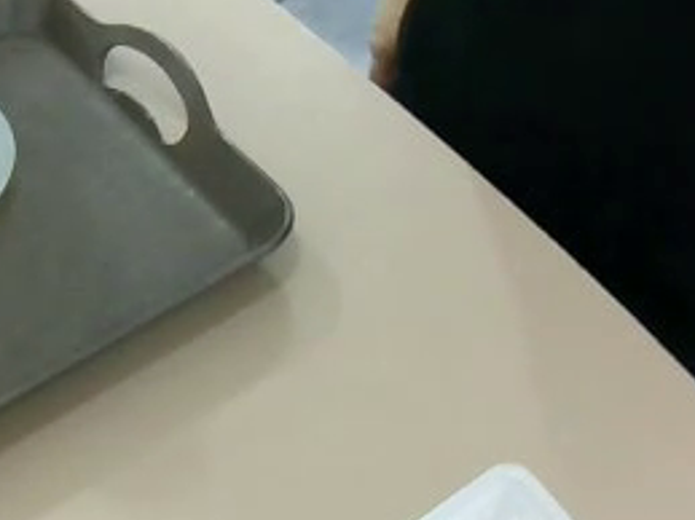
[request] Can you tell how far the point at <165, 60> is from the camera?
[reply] I'd say 49.4 cm.
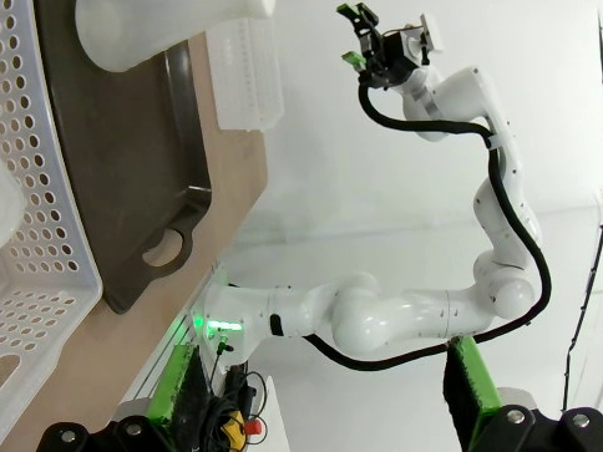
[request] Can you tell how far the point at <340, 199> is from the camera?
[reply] I'd say 180.1 cm.
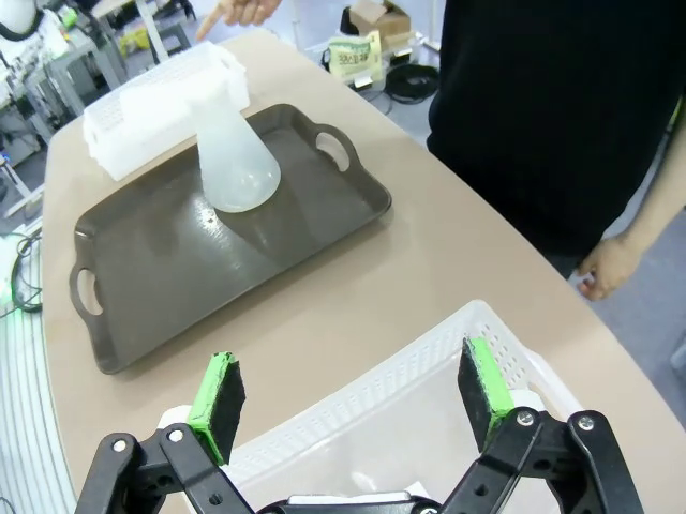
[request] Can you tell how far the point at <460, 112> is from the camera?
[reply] I'd say 48.7 cm.
